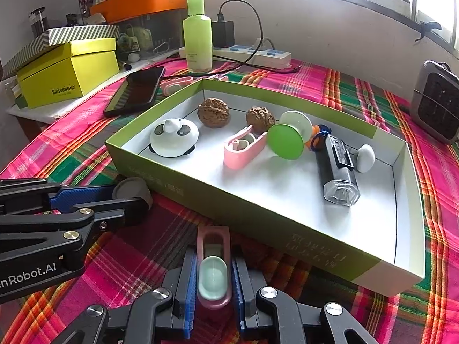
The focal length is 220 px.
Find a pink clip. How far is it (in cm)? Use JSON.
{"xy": [238, 153], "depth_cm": 16.0}
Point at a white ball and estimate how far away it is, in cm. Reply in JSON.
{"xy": [366, 156], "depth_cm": 14.7}
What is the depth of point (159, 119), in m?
0.198
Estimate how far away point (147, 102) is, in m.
0.258
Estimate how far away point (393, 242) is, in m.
0.116
